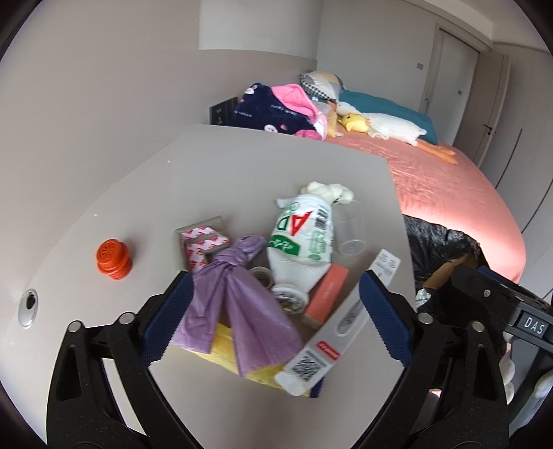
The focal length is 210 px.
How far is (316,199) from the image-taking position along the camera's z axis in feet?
0.796

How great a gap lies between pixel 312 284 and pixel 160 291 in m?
0.150

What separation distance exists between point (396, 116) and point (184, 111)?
5.612 feet

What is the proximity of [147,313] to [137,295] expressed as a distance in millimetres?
148

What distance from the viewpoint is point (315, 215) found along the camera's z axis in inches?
9.03

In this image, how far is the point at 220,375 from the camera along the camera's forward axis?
136 mm

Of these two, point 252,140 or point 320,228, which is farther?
point 252,140

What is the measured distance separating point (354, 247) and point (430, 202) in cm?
90.0

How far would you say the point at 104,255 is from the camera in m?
0.167

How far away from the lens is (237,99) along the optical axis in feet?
2.202

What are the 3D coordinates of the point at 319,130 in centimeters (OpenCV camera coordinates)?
(18.5, -39.1, 86.5)

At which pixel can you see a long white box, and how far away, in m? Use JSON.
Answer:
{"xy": [342, 321], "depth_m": 0.150}

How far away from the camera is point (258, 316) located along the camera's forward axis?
150 millimetres

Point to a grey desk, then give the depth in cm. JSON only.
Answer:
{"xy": [242, 165], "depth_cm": 36.2}

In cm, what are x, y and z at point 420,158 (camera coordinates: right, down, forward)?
(100.2, -43.2, 121.4)

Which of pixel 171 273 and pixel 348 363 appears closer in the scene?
pixel 348 363

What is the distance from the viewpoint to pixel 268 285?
184mm

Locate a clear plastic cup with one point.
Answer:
(351, 227)

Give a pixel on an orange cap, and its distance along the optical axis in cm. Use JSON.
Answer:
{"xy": [113, 259], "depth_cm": 16.7}

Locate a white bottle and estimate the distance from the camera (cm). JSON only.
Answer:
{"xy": [304, 238], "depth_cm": 21.4}

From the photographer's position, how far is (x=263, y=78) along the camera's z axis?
2.731ft

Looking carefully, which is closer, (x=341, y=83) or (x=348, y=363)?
(x=348, y=363)

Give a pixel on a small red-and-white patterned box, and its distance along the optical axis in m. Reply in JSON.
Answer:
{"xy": [202, 241], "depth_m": 0.222}
